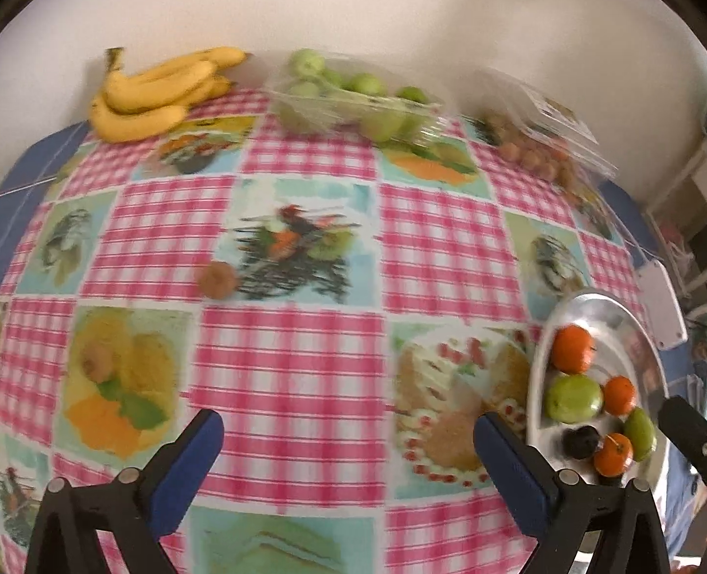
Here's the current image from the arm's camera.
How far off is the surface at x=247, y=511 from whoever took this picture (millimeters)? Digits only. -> 127
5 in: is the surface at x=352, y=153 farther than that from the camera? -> Yes
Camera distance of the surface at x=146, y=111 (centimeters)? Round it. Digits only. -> 25
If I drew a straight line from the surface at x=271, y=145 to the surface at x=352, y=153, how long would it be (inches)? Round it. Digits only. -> 3
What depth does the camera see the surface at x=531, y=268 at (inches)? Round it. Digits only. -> 9
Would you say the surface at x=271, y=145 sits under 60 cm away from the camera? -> Yes
